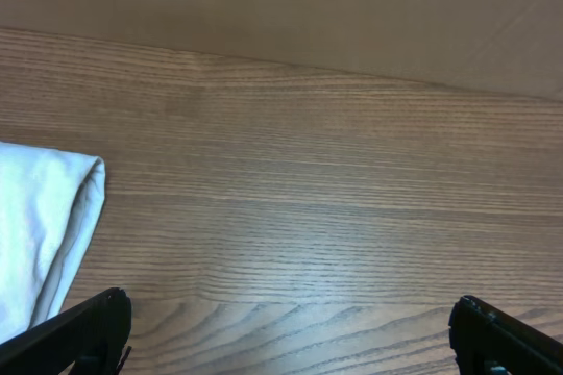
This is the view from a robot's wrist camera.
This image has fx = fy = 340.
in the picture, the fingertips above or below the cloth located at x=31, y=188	below
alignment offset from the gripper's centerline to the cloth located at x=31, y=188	181 mm left and 29 mm down
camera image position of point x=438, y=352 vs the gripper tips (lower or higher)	lower
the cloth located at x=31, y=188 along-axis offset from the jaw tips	137 mm
